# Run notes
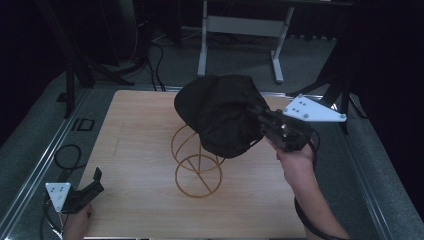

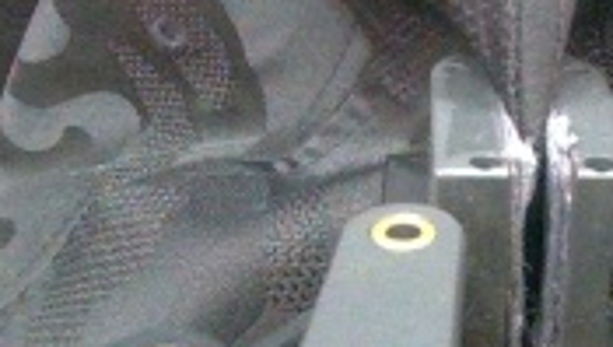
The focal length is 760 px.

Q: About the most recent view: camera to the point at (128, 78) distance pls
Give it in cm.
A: 16.1
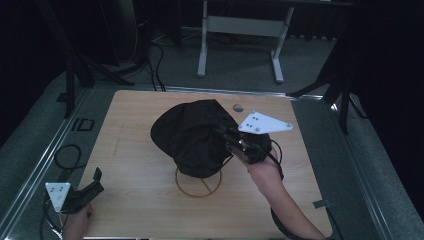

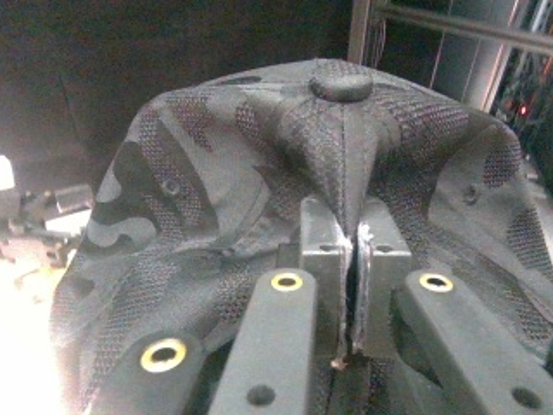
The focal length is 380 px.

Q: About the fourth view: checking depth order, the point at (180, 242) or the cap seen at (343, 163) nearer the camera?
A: cap seen at (343, 163)
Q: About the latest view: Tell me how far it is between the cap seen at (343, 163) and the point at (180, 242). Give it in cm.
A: 7.8
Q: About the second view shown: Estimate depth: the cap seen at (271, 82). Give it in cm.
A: 14.7
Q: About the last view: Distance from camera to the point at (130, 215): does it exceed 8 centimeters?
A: Yes.
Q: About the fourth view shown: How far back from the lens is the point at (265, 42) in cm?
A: 143.7
